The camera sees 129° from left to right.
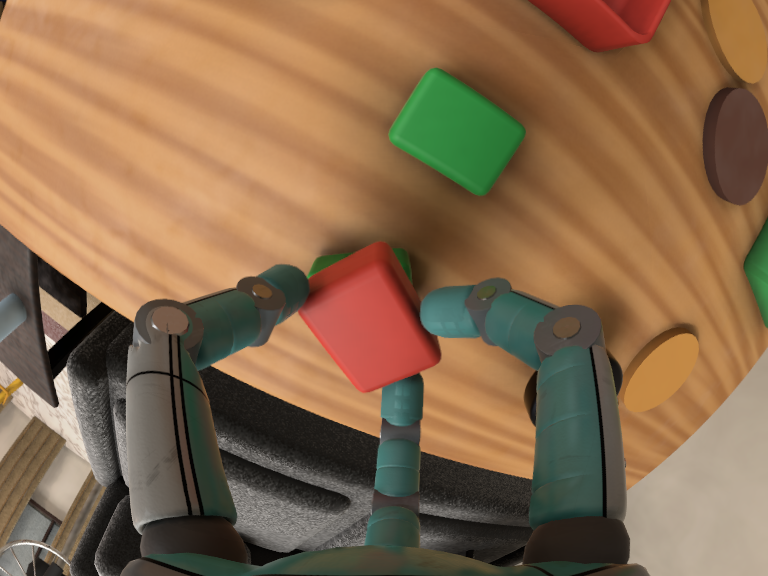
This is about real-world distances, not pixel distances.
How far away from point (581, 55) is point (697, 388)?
0.356 metres

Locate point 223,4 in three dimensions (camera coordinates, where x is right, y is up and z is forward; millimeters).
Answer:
(-83, 147, 120)

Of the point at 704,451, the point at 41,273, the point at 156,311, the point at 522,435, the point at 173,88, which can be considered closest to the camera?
the point at 156,311

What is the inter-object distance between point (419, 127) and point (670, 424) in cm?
41.8

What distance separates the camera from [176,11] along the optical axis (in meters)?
0.118

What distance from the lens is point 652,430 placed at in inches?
10.93

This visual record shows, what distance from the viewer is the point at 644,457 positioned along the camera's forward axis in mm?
305

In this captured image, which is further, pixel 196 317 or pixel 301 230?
pixel 301 230

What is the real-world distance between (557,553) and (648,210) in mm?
215

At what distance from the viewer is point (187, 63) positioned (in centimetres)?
13.4

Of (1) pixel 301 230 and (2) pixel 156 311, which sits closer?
(2) pixel 156 311

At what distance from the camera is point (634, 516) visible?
1067 mm

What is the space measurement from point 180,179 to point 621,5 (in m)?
0.269

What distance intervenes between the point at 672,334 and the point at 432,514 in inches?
42.81

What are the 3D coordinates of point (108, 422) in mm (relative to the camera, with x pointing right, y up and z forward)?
(-895, -437, 794)

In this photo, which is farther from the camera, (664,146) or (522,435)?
(522,435)

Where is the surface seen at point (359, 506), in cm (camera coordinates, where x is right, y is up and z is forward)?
(-8.0, -71.7, 96.1)

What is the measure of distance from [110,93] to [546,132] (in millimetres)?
254

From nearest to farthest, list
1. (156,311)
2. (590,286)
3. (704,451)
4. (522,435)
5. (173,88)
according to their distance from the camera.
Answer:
(156,311), (173,88), (590,286), (522,435), (704,451)

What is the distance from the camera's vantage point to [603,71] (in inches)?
5.26

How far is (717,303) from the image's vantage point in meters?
0.202

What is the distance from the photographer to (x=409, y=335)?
4.95 inches

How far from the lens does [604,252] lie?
0.602 feet
